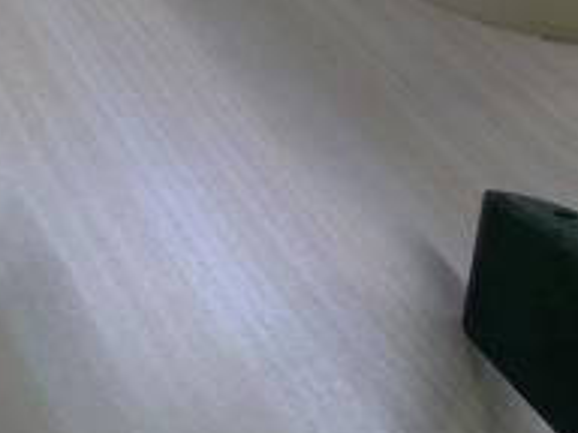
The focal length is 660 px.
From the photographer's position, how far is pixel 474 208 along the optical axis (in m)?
0.121

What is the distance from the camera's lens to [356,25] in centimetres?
13.6

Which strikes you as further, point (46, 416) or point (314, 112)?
point (314, 112)

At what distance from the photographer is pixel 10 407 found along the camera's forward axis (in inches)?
3.61

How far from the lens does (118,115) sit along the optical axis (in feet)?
0.384

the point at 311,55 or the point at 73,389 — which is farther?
the point at 311,55

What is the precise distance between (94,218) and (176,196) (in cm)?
1.4

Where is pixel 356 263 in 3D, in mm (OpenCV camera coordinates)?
(11, 8, 112)

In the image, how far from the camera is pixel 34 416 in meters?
0.092

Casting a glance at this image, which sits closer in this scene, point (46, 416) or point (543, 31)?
point (46, 416)

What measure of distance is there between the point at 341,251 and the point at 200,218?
0.079 ft

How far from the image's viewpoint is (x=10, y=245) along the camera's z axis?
10.2 cm

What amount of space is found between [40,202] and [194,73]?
3.9cm

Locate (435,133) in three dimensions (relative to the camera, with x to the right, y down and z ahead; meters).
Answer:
(0.026, -0.015, 0.127)

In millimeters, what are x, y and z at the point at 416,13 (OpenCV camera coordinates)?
(25, -42, 140)

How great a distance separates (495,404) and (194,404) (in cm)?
4.4

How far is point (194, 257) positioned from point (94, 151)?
0.027 m

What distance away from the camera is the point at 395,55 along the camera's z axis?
13.4cm

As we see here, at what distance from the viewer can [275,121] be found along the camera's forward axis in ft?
0.401

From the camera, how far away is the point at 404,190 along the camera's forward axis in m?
0.120
